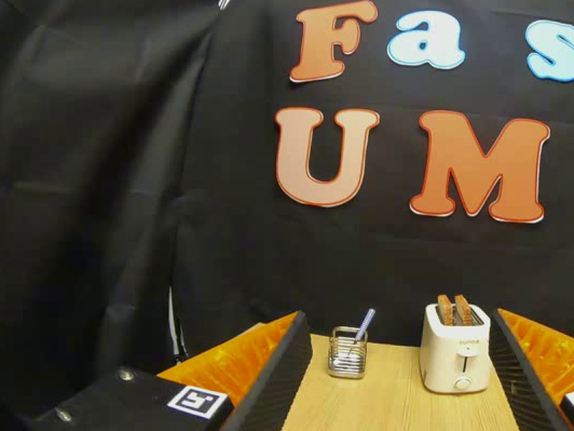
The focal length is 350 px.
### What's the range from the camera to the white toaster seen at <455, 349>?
50.0 centimeters.

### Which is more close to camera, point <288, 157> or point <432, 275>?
Point <432, 275>.

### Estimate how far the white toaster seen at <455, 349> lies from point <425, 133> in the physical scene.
59.8 centimeters.

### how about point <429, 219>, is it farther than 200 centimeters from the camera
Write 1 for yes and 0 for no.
0

